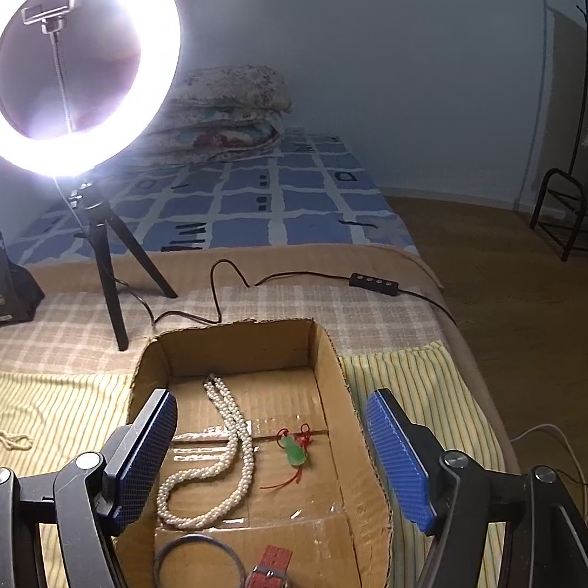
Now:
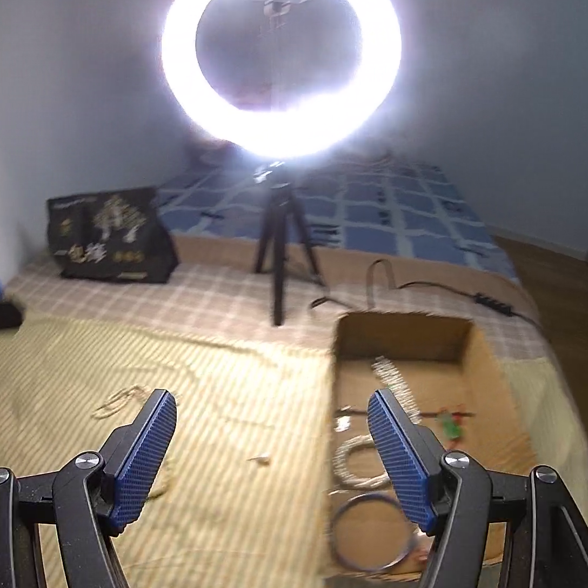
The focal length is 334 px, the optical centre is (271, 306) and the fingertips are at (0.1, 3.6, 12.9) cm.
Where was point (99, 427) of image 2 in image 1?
out of view
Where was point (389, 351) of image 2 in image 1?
[225, 367]
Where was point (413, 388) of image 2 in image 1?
[248, 409]
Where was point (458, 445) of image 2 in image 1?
[305, 471]
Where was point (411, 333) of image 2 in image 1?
[243, 345]
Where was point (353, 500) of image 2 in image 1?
[174, 542]
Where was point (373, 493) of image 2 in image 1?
[195, 534]
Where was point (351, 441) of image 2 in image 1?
[174, 477]
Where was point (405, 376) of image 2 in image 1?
[238, 397]
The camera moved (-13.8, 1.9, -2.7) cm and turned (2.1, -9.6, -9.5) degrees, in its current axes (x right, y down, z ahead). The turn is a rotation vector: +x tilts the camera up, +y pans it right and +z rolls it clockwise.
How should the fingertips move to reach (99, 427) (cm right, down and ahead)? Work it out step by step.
In image 1: out of view, so can't triangulate
Depth ~ 29.9 cm
Right of the camera ~ -18.0 cm
Down from the camera ~ 12.7 cm
From the fingertips = (right, down, depth) - fingertips = (-18.0, 12.7, 29.9) - (0.1, 3.6, 12.9) = (-18.1, 9.1, 17.0) cm
Between the fingers? no
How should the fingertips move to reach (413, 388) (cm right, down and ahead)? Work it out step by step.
In image 1: (248, 409)
Lens distortion: too large to triangulate
Depth ~ 33.0 cm
Right of the camera ~ 15.3 cm
Down from the camera ~ 8.9 cm
From the fingertips = (right, down, depth) - fingertips = (15.3, 8.9, 33.0) - (0.1, 3.6, 12.9) = (15.2, 5.3, 20.1) cm
Between the fingers? no
